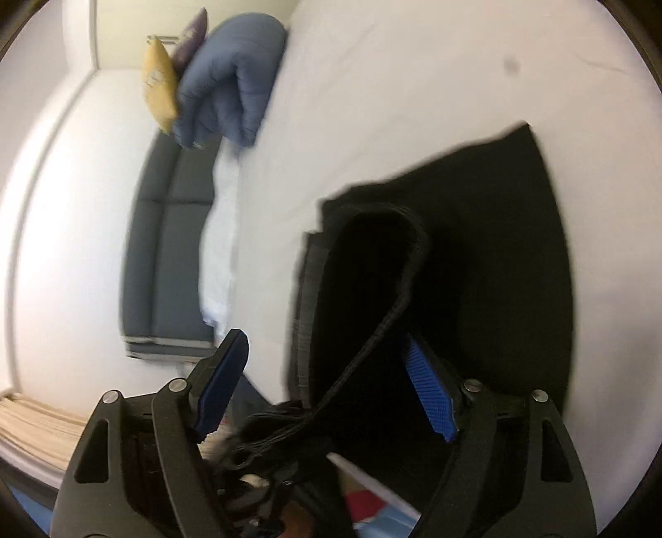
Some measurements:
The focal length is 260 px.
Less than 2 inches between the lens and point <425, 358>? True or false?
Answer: False
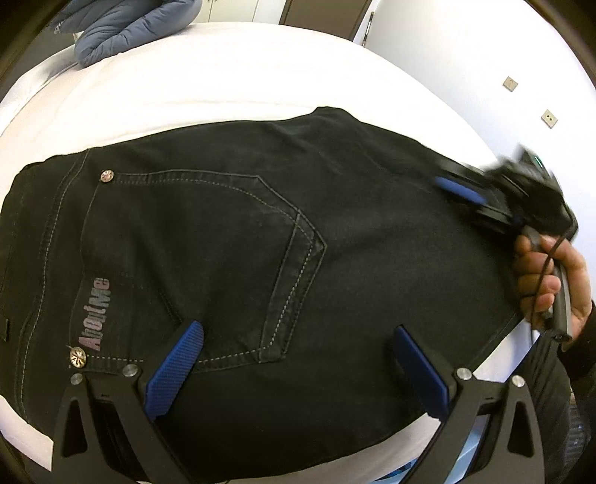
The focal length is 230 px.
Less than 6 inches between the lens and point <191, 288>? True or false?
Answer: True
